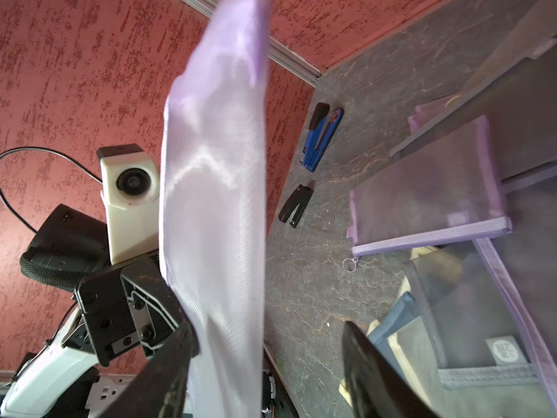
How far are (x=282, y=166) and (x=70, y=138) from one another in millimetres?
585

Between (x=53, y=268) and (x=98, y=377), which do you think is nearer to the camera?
(x=53, y=268)

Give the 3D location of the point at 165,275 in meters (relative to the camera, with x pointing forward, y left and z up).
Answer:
(0.134, 0.067, -0.037)

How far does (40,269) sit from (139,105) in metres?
0.51

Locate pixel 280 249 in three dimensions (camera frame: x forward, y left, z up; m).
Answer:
(0.648, -0.002, -0.104)

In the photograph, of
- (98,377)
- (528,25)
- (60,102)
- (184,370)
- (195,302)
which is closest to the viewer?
(184,370)

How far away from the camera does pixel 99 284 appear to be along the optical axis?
6.03 inches

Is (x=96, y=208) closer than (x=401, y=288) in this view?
No

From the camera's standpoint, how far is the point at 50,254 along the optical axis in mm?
198

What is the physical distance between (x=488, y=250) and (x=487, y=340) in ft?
0.26

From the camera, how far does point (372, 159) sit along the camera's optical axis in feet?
1.51

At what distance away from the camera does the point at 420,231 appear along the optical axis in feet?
1.03

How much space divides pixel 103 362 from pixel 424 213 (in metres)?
0.36

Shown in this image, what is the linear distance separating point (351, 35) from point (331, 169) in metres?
0.32

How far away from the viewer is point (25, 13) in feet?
1.53

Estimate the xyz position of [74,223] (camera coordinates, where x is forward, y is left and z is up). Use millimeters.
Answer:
(208, 194, -13)

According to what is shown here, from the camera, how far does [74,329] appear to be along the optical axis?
240 mm

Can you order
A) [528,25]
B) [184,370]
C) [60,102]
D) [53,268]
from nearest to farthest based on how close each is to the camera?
[184,370] → [53,268] → [528,25] → [60,102]

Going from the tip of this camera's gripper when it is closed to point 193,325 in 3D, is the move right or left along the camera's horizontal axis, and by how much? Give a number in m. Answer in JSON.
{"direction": "left", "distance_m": 0.037}

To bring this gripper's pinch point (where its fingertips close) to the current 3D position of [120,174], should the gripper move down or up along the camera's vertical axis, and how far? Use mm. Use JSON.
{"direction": "up", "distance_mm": 71}

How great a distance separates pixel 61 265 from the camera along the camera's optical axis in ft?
0.68

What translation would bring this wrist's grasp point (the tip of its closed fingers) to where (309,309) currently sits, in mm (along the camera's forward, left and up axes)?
(392, -67, -142)

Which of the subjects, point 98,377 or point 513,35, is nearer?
point 513,35

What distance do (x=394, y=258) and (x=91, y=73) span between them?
75.6 cm

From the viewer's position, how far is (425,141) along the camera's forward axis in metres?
0.34

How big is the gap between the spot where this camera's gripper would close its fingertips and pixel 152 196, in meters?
0.13

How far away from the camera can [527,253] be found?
24.2cm
